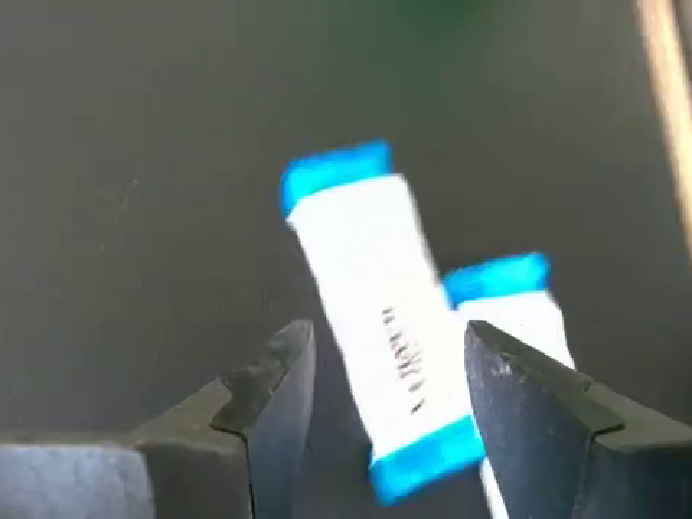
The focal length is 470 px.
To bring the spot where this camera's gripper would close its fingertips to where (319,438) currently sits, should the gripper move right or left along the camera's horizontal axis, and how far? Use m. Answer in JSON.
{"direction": "left", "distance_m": 0.019}

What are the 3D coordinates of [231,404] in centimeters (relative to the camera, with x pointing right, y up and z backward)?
(-1.6, -2.0, -6.6)

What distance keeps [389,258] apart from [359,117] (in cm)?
5.3

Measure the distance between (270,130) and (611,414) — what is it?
0.120m

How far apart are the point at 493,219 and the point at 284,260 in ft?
0.246

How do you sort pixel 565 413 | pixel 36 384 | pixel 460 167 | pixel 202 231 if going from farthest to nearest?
pixel 460 167 > pixel 202 231 > pixel 36 384 > pixel 565 413

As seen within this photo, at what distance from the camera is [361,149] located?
15.3cm

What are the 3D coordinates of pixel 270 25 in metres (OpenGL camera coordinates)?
(-0.025, 0.078, -0.156)

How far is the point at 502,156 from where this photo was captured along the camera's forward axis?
0.170 metres

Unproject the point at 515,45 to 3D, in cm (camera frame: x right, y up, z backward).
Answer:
(6.8, 8.6, -18.6)

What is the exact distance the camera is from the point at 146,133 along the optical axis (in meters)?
0.136

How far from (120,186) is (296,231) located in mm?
50

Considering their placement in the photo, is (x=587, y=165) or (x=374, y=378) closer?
(x=374, y=378)

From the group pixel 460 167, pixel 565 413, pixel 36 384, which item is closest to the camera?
pixel 565 413

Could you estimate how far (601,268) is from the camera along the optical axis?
170 mm

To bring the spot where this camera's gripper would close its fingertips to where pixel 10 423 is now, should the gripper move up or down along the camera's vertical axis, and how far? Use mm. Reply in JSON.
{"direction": "down", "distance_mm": 19}

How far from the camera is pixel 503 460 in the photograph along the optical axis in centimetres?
8.4

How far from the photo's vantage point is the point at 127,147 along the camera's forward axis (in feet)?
0.437

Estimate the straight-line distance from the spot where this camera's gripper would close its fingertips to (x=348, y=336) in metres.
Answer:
0.023

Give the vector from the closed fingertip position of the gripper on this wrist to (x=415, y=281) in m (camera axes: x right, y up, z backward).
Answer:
(0.009, 0.013, -0.027)

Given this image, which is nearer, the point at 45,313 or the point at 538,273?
the point at 45,313

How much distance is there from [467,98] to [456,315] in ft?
0.275

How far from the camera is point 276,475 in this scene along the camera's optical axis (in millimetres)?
73

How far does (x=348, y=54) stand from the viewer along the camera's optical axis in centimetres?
16.2

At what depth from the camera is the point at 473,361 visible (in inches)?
3.85

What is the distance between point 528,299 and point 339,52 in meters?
0.103
